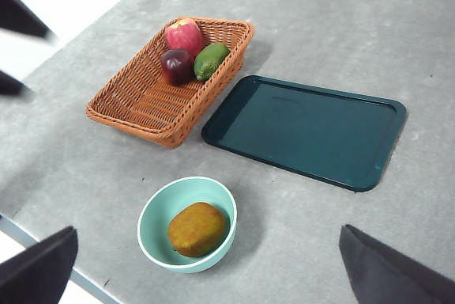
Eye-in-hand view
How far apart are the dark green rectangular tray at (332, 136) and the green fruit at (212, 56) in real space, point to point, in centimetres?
About 24.2cm, straight-line.
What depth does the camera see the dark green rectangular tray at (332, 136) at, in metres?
The depth is 0.501m.
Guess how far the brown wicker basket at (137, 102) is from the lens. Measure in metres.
Its depth is about 0.655m.
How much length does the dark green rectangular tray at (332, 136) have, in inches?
That's around 10.5in.
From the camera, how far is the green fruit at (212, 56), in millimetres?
603mm from the camera.
